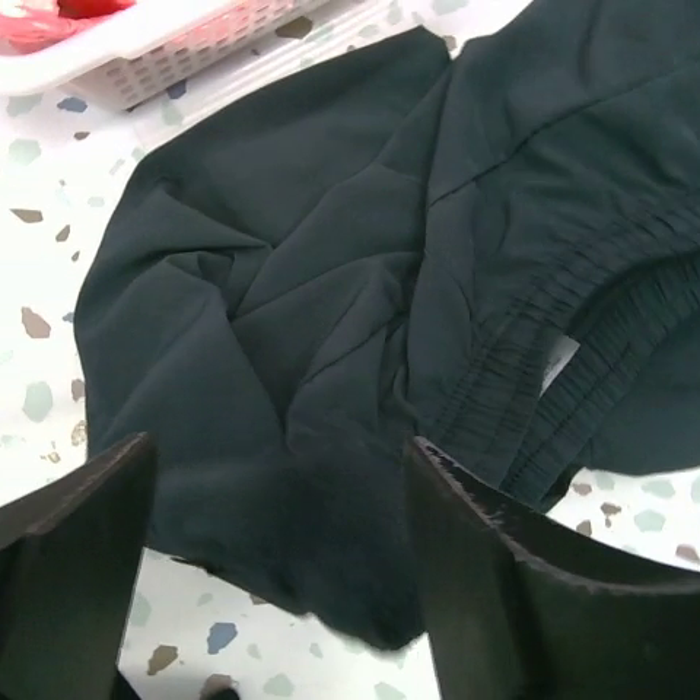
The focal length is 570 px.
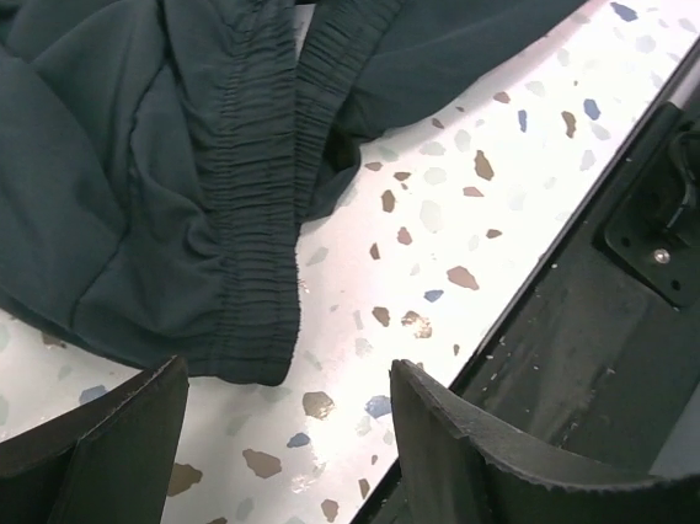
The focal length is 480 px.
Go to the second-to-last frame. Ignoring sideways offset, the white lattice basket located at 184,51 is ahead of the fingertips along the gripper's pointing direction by 7.7 in.
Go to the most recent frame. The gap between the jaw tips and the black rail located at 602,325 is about 8.9 in.
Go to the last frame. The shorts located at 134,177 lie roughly 4.8 in from the fingertips.
